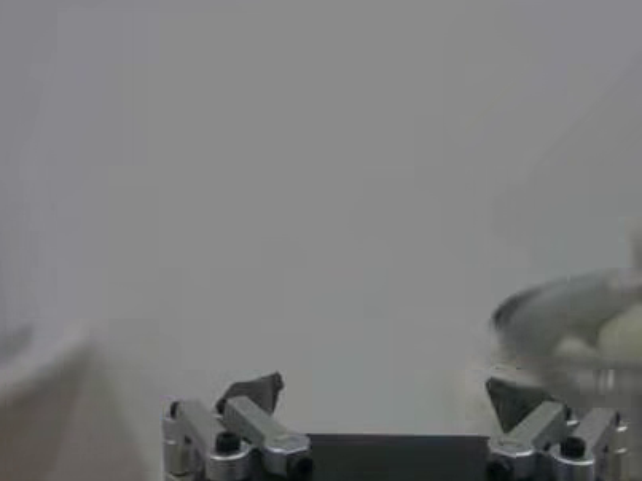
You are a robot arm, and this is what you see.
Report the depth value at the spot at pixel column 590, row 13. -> 0.531m
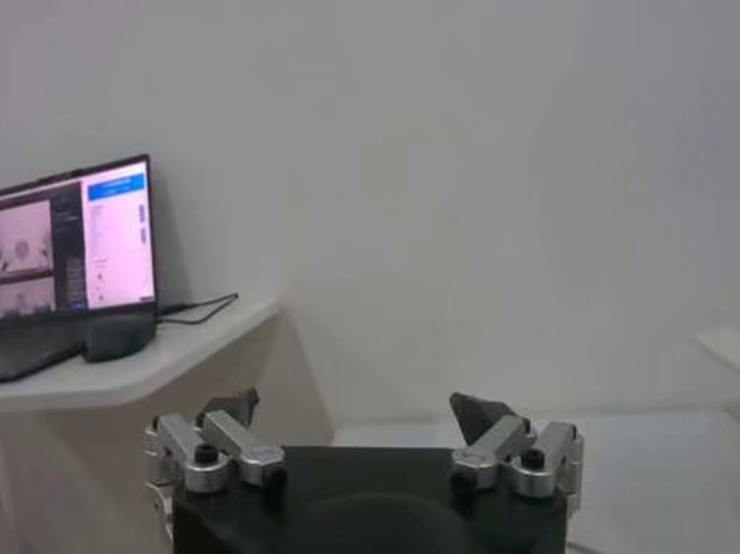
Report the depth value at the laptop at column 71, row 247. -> 0.791m
